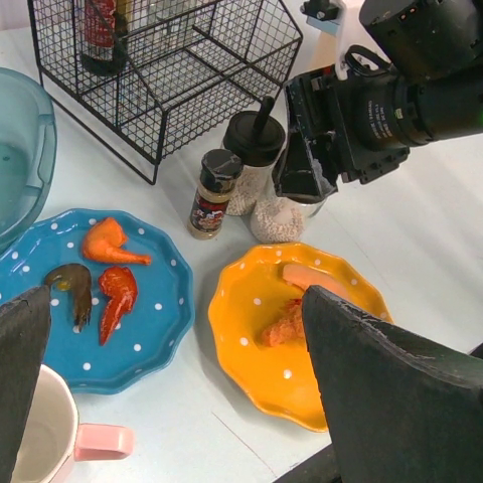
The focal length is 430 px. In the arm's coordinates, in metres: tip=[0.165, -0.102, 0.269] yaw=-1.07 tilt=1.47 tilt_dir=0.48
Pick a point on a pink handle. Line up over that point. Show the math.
Pink handle: pixel (104, 442)
Where the gripper would land: (137, 439)
Gap right in the image ~ -0.025 m
Gap up in the image ~ -0.019 m
Image right, in the arm's axes = (cos(yaw), sin(yaw)) = (cos(-1.07), sin(-1.07)) = (0.480, -0.877)
Image up, in the arm's axes = (-sin(yaw), cos(yaw)) = (0.877, 0.480)
Move = gap right * image right + gap up * image up = -0.025 * (0.480, -0.877) + (-0.019) * (0.877, 0.480) = (-0.029, 0.013) m
New position = tip + move = (0.165, -0.102) + (-0.029, 0.013) = (0.136, -0.089) m
Distance to move = sqrt((-0.029)**2 + 0.013**2) = 0.032 m
Lined up to begin with (within 0.02 m)? 0.032 >= 0.02, so no
